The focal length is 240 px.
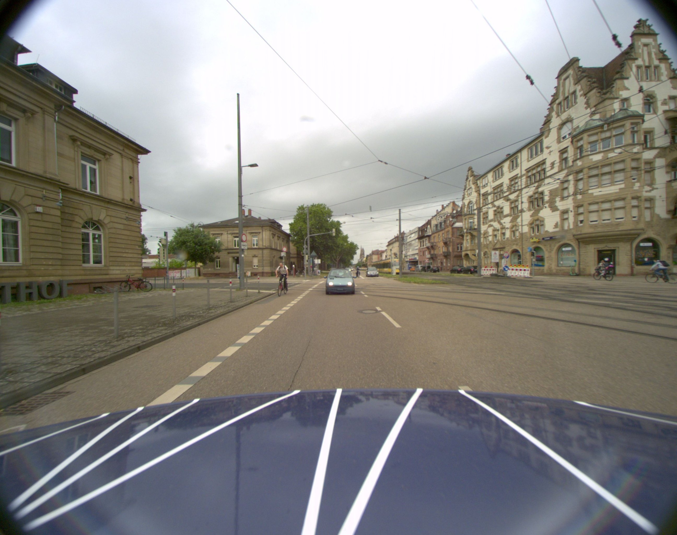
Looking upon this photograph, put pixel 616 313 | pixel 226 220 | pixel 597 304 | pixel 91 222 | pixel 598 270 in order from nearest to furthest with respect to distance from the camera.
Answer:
pixel 616 313, pixel 597 304, pixel 91 222, pixel 598 270, pixel 226 220

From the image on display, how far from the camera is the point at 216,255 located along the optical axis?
44.8 metres

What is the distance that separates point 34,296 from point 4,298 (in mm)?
894

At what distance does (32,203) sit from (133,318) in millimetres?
9327

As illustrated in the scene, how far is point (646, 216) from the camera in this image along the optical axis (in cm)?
2369

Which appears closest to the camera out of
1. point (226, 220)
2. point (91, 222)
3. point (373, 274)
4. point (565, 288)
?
point (91, 222)

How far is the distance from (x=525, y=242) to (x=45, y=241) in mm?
47273

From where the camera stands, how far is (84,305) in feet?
34.3

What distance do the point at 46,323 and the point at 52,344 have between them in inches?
125

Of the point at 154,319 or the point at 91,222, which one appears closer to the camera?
the point at 154,319

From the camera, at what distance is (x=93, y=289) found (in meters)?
14.1

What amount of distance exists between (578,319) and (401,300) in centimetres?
584

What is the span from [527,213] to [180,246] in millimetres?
51563

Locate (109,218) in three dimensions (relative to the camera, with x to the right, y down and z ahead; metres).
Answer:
(-14.63, -3.29, 15.08)

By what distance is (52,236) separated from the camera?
38.6 ft

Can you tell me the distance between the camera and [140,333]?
6214 mm

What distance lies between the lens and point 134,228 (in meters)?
16.9

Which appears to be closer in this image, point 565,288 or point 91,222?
point 91,222

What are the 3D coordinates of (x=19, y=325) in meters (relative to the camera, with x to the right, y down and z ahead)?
(-9.34, 1.60, 6.94)

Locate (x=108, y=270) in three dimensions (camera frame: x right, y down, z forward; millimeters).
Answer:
(-14563, 14, 14956)

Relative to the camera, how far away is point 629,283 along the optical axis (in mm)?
17507

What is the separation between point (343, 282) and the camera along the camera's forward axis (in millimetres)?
12888

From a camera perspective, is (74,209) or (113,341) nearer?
(113,341)
